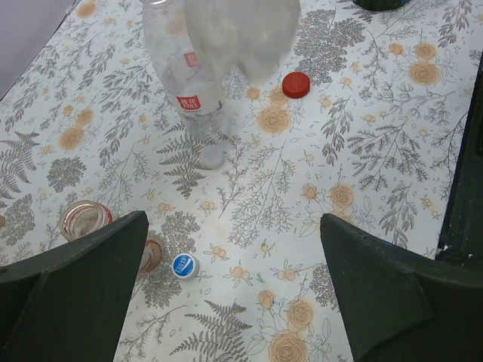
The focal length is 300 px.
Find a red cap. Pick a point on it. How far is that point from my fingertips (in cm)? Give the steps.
Where the fingertips would meet: pixel (232, 219), depth ≈ 14.9 cm
Red cap: pixel (296, 84), depth ≈ 42.2 cm
Ahead = object depth - fingertip depth = 42.2 - 14.9 = 27.3 cm
Right of the fingertips ≈ 8.8 cm
Down from the fingertips ≈ -15.9 cm
Total distance = sqrt(ahead^2 + right^2 + down^2) = sqrt(27.3^2 + 8.8^2 + (-15.9)^2) = 32.8 cm
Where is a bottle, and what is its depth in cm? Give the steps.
Location: (195, 92)
Opposite edges: (165, 91), (206, 71)
Size in the image = sqrt((206 - 165)^2 + (91 - 71)^2) = 46 px
Actual size ≈ 5.2 cm
Distance = focal length * actual size / size in the image = 300 * 5.2 / 46 = 33.9 cm
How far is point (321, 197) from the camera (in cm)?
36.8
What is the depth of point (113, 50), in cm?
52.0
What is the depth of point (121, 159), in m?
0.43
